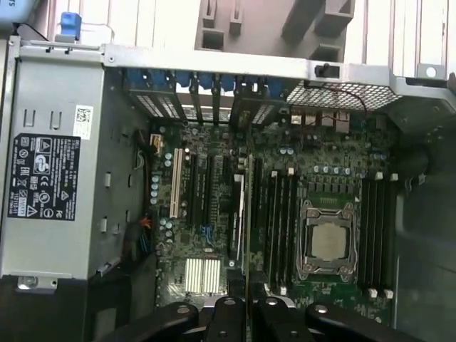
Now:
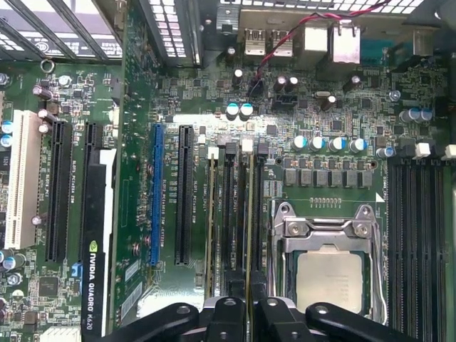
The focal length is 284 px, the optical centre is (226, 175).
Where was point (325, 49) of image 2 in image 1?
[332, 125]
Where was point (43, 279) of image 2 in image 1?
[182, 234]
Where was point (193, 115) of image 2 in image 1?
[261, 152]
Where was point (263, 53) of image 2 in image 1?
[300, 123]
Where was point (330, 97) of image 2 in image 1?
[333, 146]
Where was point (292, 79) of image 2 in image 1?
[314, 136]
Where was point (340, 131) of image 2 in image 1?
[338, 163]
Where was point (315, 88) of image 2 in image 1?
[326, 140]
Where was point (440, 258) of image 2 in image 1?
[387, 232]
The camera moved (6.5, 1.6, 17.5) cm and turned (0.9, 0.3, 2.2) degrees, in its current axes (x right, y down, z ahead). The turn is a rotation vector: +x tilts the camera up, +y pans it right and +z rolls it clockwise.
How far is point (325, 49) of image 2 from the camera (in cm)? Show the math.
Match in image 1: (332, 125)
Lens distortion: small
With the camera's turn undone = (332, 125) rotated by (-0.9, -0.3, -2.2) degrees = (328, 126)
Disparity in y = 126 - 49 = 77 px
Pixels from centre = 126 - 175 = -49 px
Depth = (focal length * move down - pixels from centre * move ahead) / disparity = (284 * 1.6 - (-49) * 17.5) / 77 = (454.4 - (-857.5)) / 77 = 1311.9 / 77 = 17.0 cm
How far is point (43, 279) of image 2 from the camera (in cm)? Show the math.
Match in image 1: (182, 234)
Lens distortion: small
With the camera's turn undone = (182, 234) rotated by (-0.9, -0.3, -2.2) degrees = (183, 240)
Disparity in x = 183 - 43 = 140 px
Pixels from centre = 183 - 226 = -43 px
Depth = (focal length * move right - pixels from centre * move ahead) / disparity = (284 * 6.5 - (-43) * 17.5) / 140 = (1846 - (-752.5)) / 140 = 2598.5 / 140 = 18.6 cm
